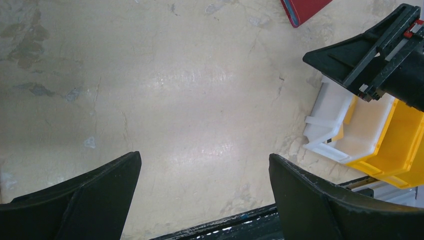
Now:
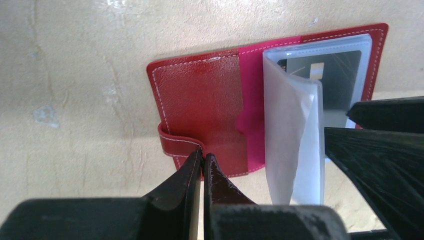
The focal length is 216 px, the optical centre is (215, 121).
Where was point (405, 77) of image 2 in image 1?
[250, 110]
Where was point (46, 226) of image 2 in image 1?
on the gripper
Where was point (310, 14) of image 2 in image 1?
[203, 90]
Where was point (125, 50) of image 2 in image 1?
[130, 109]
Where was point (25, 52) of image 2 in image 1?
[88, 113]
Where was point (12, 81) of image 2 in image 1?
[79, 126]
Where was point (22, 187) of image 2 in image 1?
hidden
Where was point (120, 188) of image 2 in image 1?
hidden
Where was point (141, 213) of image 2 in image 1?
on the gripper
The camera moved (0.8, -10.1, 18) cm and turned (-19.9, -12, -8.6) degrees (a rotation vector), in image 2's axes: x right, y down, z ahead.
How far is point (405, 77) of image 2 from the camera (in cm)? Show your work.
Same point in image 1: (250, 110)
Lens distortion: small
Without the rotation = (250, 110) rotated by (19.9, 12, 8.6) degrees = (312, 37)
Parallax in x = 312 − 405 = -93 px
Pixels from centre = 312 − 215 = 97 px
Depth = (focal length × move right − pixels from centre × move ahead) ÷ parallax = (216 × 0.8 − 97 × 18) ÷ (-93) = (172.8 − 1746) ÷ (-93) = -1573.2 ÷ (-93) = 16.9 cm
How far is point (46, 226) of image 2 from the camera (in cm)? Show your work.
Same point in image 1: it moves with the camera, so can't triangulate
Depth ≈ 3.1 cm
